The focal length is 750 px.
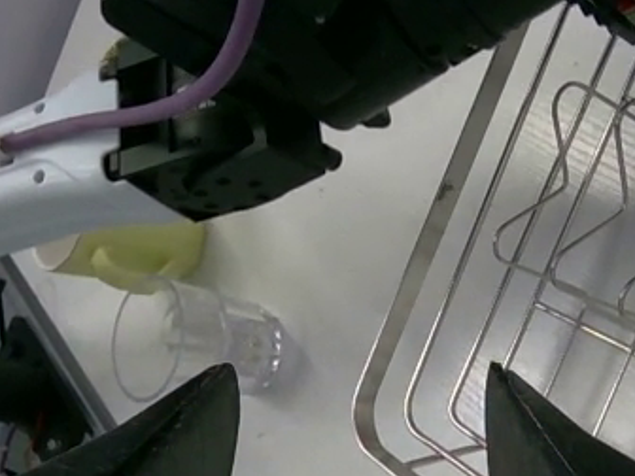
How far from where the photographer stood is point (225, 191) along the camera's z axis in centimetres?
31.7

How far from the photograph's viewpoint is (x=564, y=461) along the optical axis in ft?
0.293

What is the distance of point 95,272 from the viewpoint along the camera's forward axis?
55.8 centimetres

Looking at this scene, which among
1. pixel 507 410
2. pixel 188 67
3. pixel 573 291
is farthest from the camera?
pixel 573 291

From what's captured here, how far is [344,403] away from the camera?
1.563 feet

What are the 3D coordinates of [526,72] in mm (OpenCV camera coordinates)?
(121, -95, 426)

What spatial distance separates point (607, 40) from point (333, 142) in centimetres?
20.4

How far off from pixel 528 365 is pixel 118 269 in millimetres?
292

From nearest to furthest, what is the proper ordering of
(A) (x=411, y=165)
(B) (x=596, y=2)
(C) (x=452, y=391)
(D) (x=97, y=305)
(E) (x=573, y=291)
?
(B) (x=596, y=2), (E) (x=573, y=291), (C) (x=452, y=391), (A) (x=411, y=165), (D) (x=97, y=305)

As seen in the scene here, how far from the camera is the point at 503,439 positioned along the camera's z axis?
0.119 metres

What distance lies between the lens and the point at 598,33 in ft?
1.295

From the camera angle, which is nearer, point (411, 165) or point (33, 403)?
point (411, 165)

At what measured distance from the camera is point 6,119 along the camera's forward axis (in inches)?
13.82

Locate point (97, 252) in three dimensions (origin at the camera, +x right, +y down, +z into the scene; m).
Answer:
(-0.155, 0.011, 0.543)

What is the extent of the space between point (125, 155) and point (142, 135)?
0.037ft

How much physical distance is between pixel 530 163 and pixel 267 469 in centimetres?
27.6

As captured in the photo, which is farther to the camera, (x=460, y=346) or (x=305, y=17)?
(x=460, y=346)

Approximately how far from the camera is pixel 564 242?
1.267 ft

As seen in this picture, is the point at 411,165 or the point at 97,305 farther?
the point at 97,305

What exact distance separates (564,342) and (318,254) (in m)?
0.199

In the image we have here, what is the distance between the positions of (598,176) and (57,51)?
2.410 ft

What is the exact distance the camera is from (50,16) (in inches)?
35.59

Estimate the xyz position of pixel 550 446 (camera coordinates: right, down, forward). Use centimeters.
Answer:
(3.1, 2.8, 9.5)
